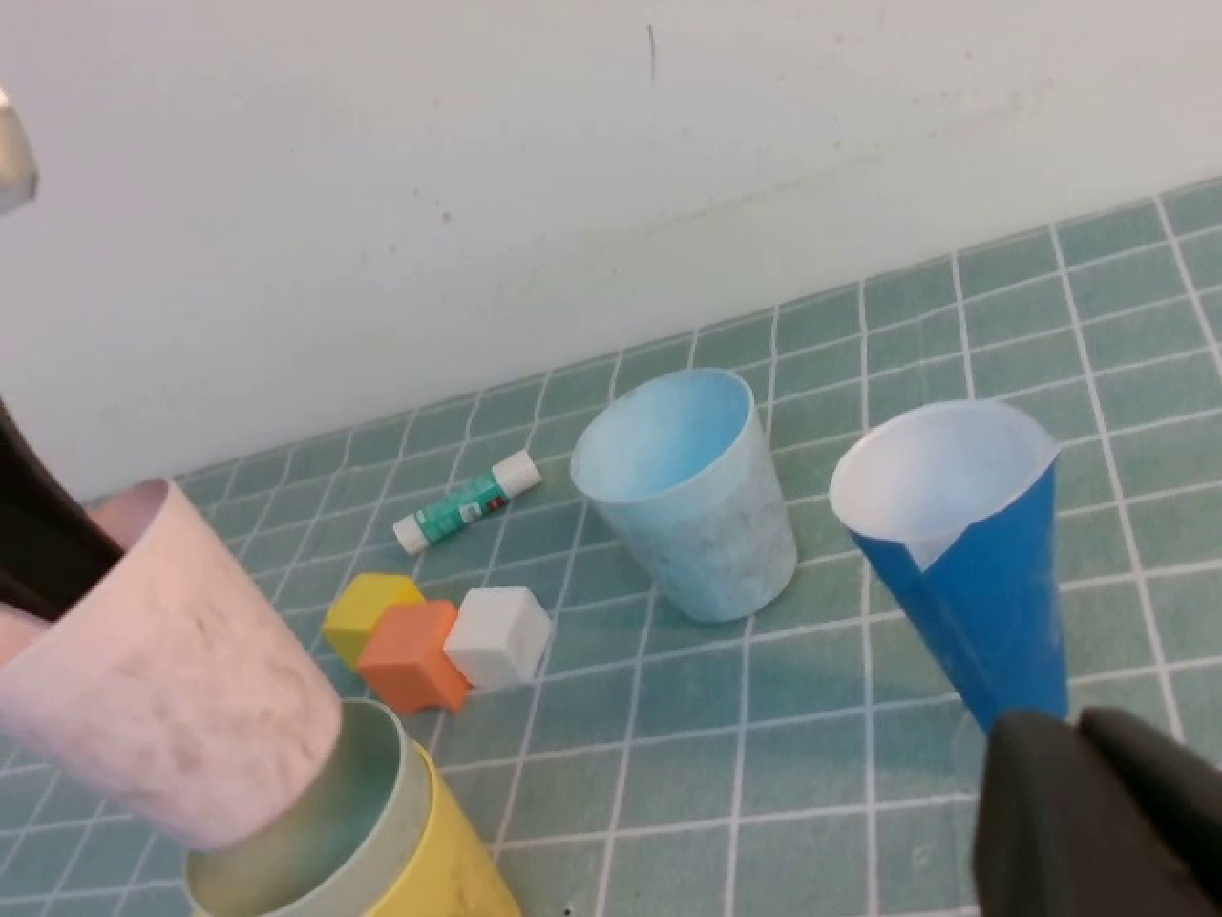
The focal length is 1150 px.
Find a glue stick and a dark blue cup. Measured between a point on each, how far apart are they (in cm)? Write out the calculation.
Glue stick: at (466, 499), depth ≈ 63.4 cm
Dark blue cup: at (965, 554), depth ≈ 29.9 cm
Offset in the image plane ≈ 16.7 cm
Depth offset = 63.4 − 29.9 = 33.5 cm
Straight-line distance = √(offset in the image plane² + depth offset²) = √(16.7² + 33.5²) = 37.4 cm
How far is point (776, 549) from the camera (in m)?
0.477
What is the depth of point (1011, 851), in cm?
10.2
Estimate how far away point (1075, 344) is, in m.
0.533
